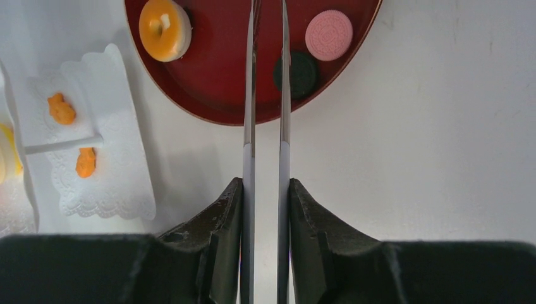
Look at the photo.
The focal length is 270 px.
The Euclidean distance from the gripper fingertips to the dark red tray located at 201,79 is 8.8 inches.
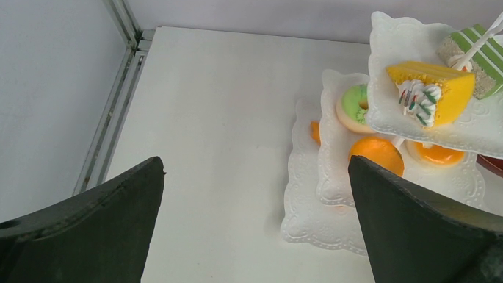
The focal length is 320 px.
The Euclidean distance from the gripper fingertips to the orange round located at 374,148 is 10.0 inches.
